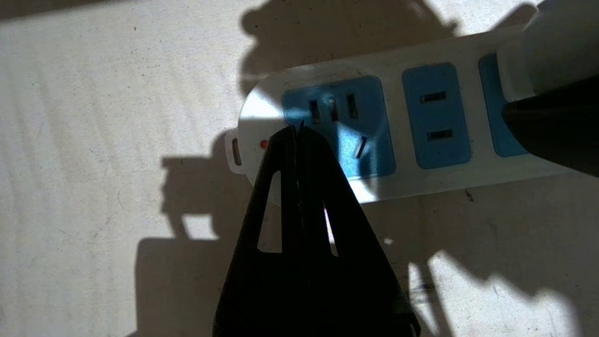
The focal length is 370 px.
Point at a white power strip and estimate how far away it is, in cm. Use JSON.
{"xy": [488, 169], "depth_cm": 12.3}
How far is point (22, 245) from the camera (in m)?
0.162
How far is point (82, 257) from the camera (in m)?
0.161
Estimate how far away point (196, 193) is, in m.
0.162
